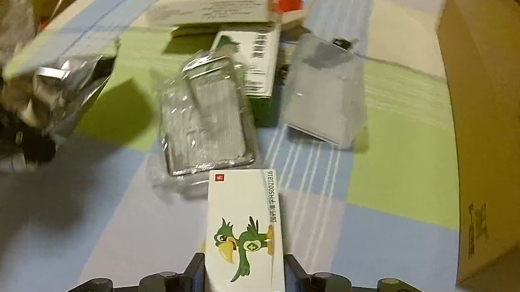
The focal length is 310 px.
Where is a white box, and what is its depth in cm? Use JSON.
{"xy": [244, 264], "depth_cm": 13.1}
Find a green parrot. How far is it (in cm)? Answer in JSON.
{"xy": [250, 240], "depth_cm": 13.7}
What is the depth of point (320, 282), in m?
0.097
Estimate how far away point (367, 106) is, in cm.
23.6
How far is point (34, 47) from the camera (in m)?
0.355
